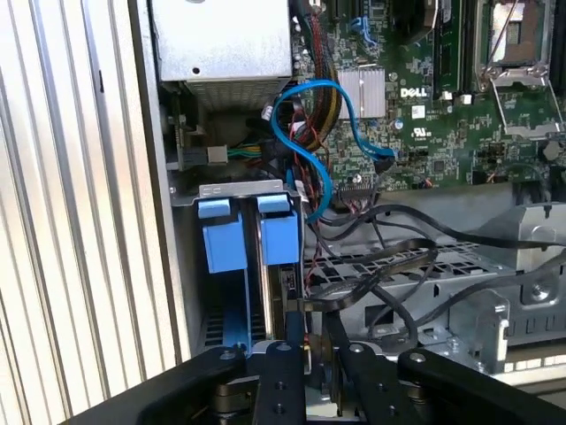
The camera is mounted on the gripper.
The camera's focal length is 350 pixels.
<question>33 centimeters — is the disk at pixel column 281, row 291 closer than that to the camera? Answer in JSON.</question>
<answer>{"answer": true}</answer>
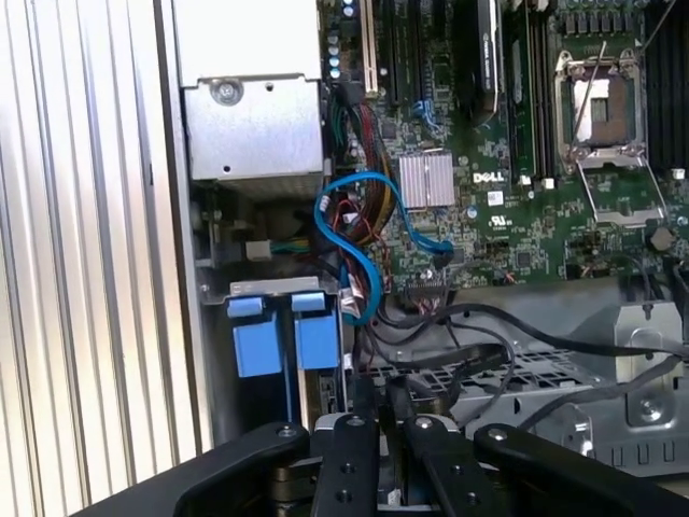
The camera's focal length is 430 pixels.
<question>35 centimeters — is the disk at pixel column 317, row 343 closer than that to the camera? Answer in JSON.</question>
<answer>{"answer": true}</answer>
